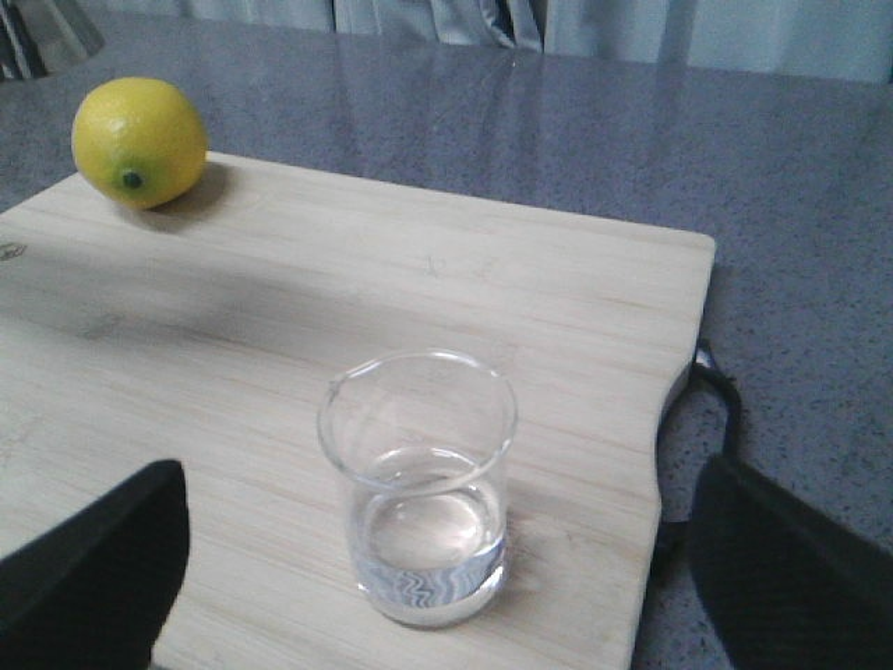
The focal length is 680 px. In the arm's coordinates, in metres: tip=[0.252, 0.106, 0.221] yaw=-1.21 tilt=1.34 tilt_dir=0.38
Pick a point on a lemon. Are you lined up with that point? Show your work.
Lemon: pixel (137, 140)
Going straight down, the gripper lands: below the image
Error right in the image ≈ -0.159 m
Error up in the image ≈ 0.265 m
Image right, in the arm's axes = (cos(yaw), sin(yaw)) = (cos(-1.21), sin(-1.21)) = (0.353, -0.936)
Image up, in the arm's axes = (-sin(yaw), cos(yaw)) = (0.936, 0.353)
Move = error right × image right + error up × image up = -0.159 × (0.353, -0.936) + 0.265 × (0.936, 0.353) = (0.192, 0.242) m
New position = tip + move = (0.252, 0.106) + (0.192, 0.242) = (0.444, 0.348) m
Length of the move = √(0.192² + 0.242²) = 0.309 m
Lined up (within 0.02 m)? 0.309 ≥ 0.02, so no
